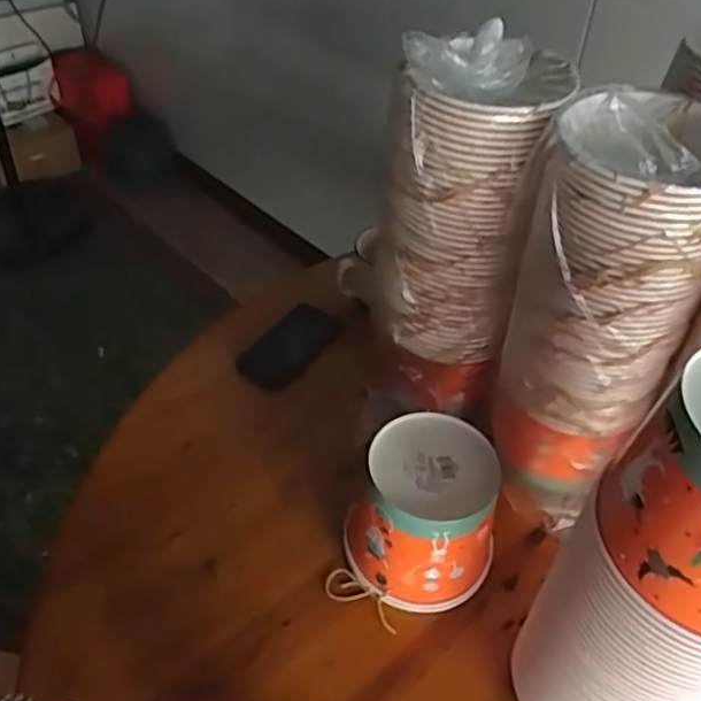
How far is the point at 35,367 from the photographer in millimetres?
1945

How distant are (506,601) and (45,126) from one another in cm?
247.7

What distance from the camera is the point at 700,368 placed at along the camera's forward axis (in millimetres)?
437

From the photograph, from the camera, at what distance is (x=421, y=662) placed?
70.3cm

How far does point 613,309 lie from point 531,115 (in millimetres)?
184

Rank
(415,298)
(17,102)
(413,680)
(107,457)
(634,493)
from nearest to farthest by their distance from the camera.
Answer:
(634,493)
(413,680)
(415,298)
(107,457)
(17,102)

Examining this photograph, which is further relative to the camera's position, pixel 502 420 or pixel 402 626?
pixel 502 420

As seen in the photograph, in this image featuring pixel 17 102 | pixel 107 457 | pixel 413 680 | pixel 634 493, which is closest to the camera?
pixel 634 493

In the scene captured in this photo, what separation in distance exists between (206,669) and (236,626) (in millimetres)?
47

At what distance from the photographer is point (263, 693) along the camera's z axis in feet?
2.29

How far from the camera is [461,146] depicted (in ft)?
2.07

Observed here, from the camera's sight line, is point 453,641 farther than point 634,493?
Yes

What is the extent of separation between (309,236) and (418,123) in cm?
201.2

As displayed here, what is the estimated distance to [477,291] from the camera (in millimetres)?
740

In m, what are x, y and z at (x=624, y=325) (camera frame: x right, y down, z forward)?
(0.247, -0.022, 0.637)

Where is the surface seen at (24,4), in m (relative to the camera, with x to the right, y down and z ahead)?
(-1.139, -1.214, 2.481)

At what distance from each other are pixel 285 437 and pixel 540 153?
478 millimetres

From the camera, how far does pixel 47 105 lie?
255.3 cm

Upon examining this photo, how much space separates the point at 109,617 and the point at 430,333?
44.5cm

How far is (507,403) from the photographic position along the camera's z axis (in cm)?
79.2

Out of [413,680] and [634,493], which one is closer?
[634,493]

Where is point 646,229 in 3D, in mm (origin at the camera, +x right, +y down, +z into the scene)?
(237, -97, 565)

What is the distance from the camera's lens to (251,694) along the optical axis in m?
0.70
